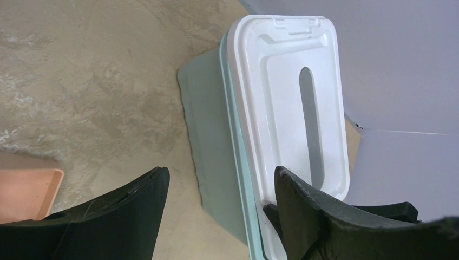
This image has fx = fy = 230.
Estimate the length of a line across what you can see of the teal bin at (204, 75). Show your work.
Actual size: about 23.8 cm
Edge pixels: (202, 55), (232, 234)
Size in pixels = sqrt((232 - 202)^2 + (234 - 55)^2) = 181 px
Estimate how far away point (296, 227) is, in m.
0.099
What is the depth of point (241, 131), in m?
0.236
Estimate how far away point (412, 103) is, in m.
0.604
